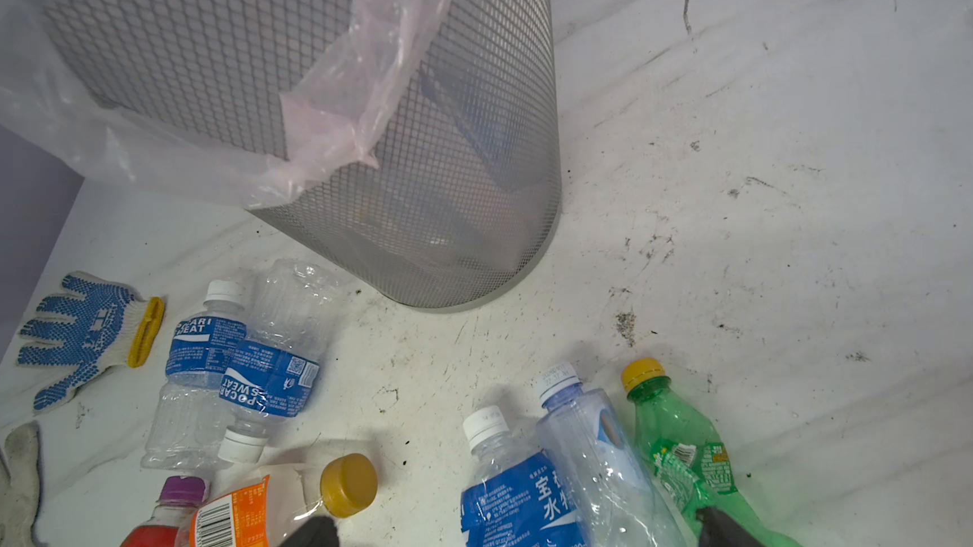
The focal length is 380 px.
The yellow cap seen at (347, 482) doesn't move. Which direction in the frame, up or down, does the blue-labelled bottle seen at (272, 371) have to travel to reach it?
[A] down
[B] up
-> A
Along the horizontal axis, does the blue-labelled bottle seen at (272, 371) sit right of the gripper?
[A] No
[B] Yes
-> A
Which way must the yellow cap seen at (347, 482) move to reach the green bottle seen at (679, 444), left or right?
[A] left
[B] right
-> B
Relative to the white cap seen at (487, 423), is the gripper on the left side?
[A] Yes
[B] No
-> B
